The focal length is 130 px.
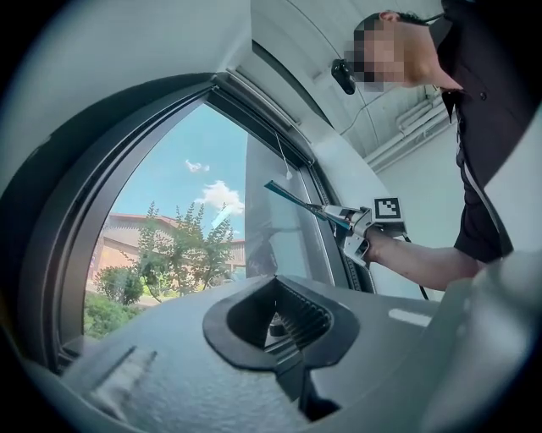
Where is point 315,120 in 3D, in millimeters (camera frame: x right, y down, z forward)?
(375, -831, 961)

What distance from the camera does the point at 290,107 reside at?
1027 millimetres

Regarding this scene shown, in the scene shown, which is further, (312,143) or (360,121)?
(360,121)

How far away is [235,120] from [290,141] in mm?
288

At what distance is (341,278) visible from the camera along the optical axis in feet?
1.412

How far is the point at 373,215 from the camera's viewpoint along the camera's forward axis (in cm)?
21.9

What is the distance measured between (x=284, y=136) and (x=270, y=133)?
7.4 cm

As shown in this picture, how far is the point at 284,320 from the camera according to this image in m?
0.086

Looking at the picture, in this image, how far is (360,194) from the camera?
549 millimetres

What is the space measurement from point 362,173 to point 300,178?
35.7 centimetres

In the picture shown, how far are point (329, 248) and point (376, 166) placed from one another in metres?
2.000

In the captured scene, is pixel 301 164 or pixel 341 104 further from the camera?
pixel 341 104

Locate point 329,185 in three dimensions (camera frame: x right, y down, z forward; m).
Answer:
(0.308, -0.154, 0.666)

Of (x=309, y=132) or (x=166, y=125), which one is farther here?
(x=309, y=132)

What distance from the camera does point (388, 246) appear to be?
0.199 m

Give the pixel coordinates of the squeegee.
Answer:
(296, 199)

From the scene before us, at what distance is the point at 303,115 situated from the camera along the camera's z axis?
3.621ft

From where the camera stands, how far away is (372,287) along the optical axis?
1.226 feet
